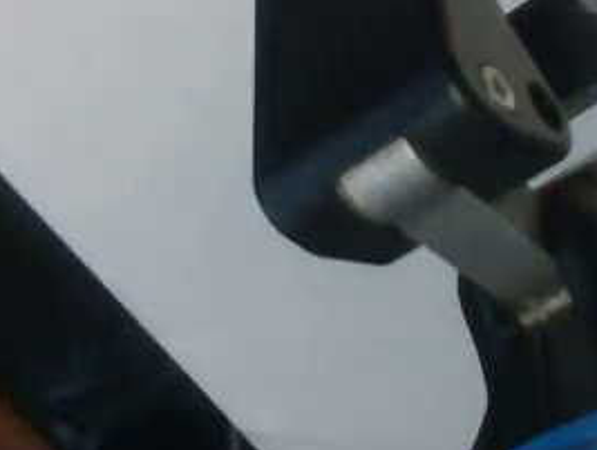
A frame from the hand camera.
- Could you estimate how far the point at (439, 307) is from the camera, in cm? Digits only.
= 73.6
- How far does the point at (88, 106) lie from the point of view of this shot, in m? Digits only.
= 0.718
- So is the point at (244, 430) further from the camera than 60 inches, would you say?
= No.
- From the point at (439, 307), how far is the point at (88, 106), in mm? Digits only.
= 212
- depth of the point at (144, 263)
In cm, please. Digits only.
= 78.5
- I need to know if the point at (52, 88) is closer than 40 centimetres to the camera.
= No.
